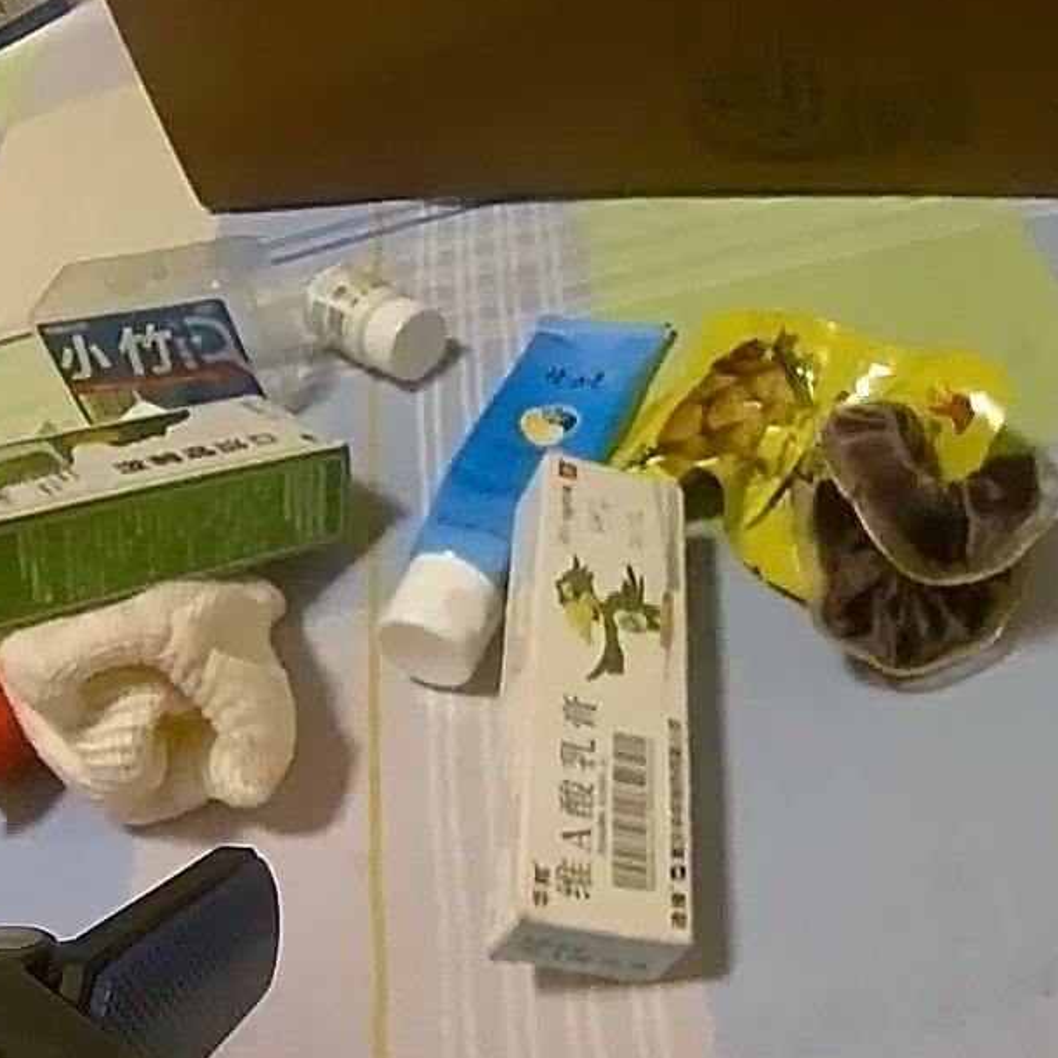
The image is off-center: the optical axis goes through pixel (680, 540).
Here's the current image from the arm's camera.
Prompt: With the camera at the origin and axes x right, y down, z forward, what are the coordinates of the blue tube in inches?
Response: [-1.6, -1.9, 15.6]

